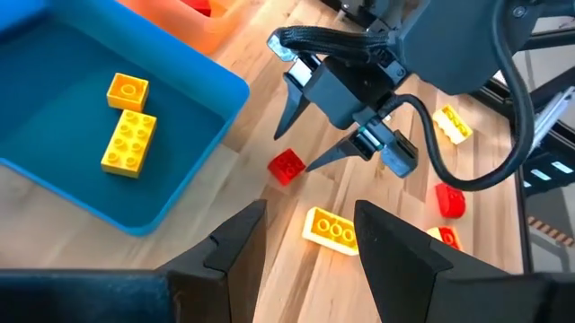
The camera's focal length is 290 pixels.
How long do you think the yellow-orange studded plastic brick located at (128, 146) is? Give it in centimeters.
My estimate is 6.6 centimeters.

